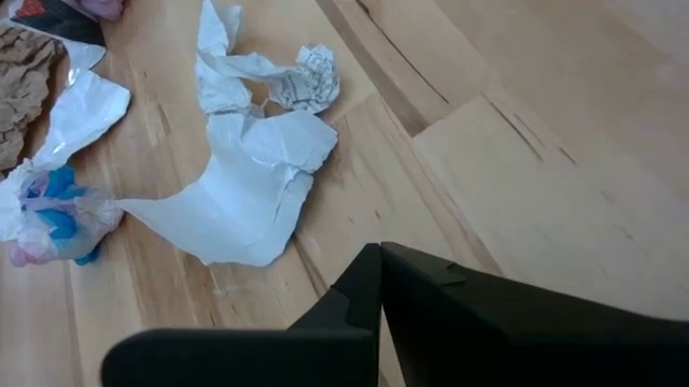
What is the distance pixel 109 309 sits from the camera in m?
0.199

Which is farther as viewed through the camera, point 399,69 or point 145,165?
point 145,165

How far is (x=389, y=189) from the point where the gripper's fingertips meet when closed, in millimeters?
47

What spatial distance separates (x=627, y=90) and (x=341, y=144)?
0.111 m

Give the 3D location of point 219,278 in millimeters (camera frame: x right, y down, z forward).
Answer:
(-64, 42, 174)

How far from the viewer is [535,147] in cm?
13.1

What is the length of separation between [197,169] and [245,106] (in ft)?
0.172

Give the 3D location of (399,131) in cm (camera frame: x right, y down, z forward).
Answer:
(2.4, -2.8, 15.5)

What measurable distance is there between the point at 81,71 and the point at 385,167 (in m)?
0.266

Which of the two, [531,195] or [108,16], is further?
[108,16]

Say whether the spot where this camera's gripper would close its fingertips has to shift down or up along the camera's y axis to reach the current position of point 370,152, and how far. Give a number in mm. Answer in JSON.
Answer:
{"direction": "up", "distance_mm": 38}

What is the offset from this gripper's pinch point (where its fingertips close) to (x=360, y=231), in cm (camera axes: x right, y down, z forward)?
(-0.4, -0.3, 4.2)

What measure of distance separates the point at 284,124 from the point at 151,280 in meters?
0.117

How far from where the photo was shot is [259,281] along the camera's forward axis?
0.540ft

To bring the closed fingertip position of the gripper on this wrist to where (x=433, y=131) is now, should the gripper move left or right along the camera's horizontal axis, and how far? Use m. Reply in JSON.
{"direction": "right", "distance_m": 0.027}

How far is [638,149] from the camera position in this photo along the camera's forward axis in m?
0.118

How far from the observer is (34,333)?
220mm

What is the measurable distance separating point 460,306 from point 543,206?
0.087 meters

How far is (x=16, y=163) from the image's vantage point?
0.268 meters

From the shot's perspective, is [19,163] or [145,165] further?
[19,163]

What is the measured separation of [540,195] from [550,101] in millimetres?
37

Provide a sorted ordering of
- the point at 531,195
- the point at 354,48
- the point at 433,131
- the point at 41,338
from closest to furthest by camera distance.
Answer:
1. the point at 531,195
2. the point at 433,131
3. the point at 354,48
4. the point at 41,338

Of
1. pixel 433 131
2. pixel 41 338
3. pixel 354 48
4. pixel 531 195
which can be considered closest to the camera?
pixel 531 195

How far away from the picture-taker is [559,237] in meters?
0.121

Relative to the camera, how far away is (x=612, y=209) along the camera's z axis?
0.117 m

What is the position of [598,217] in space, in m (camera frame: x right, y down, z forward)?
(0.086, 0.008, 0.118)

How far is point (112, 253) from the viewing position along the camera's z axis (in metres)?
0.210
